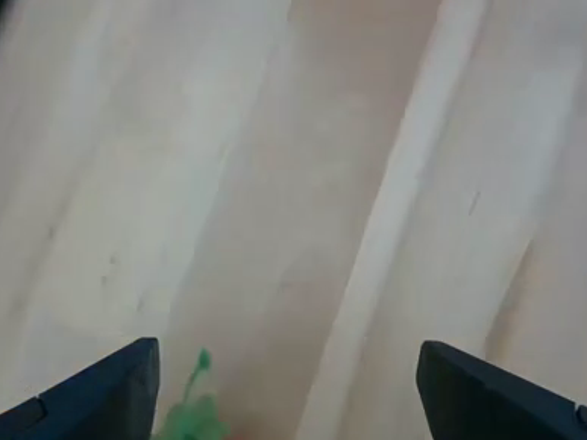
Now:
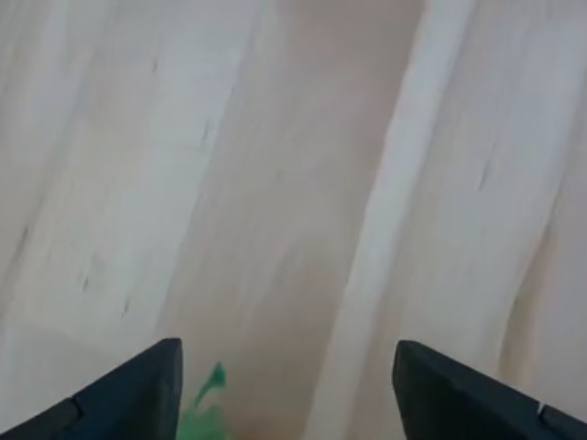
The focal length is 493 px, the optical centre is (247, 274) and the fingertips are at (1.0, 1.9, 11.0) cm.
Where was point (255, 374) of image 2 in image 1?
[256, 367]
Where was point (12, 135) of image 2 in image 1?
[41, 140]
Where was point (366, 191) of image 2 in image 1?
[366, 210]
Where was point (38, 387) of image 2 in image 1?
[51, 373]
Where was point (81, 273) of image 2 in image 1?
[99, 271]
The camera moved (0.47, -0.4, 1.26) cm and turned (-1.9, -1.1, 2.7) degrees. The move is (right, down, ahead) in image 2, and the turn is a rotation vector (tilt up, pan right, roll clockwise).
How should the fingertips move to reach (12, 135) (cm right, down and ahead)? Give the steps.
In image 1: (41, 140)
Lens distortion: small
Without the rotation = (41, 140) rotated by (1.9, 1.1, -2.7) degrees = (44, 133)
Disparity in x = 44 - 12 = 32 px
Pixels from centre = 44 - 247 = -203 px
Depth = (focal length * move right - pixels from centre * move ahead) / disparity = (493 * 0.47 - (-203) * 1.26) / 32 = (231.71 - (-255.78)) / 32 = 487.49 / 32 = 15.2 cm
Right of the camera = (x - centre x) * depth / focal length = (12 - 247) * 15.2 / 493 = -7.2 cm
Down from the camera = (y - centre y) * depth / focal length = (135 - 274) * 15.2 / 493 = -4.3 cm
From the fingertips = (right, down, depth) - fingertips = (-7.2, -4.3, 15.2) - (1.0, 1.9, 11.0) = (-8.2, -6.2, 4.2) cm
Between the fingers? no
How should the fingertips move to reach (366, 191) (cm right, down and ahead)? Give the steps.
In image 1: (366, 210)
Lens distortion: small
Without the rotation = (366, 210) rotated by (1.9, 1.1, -2.7) degrees = (373, 187)
Disparity in x = 373 - 366 = 7 px, too small to triangulate
Estimated depth: about 13.6 cm
Right of the camera = (x - centre x) * depth / focal length = (366 - 247) * 13.6 / 493 = 3.3 cm
Down from the camera = (y - centre y) * depth / focal length = (191 - 274) * 13.6 / 493 = -2.3 cm
From the fingertips = (right, down, depth) - fingertips = (3.3, -2.3, 13.6) - (1.0, 1.9, 11.0) = (2.3, -4.2, 2.6) cm
Between the fingers? no
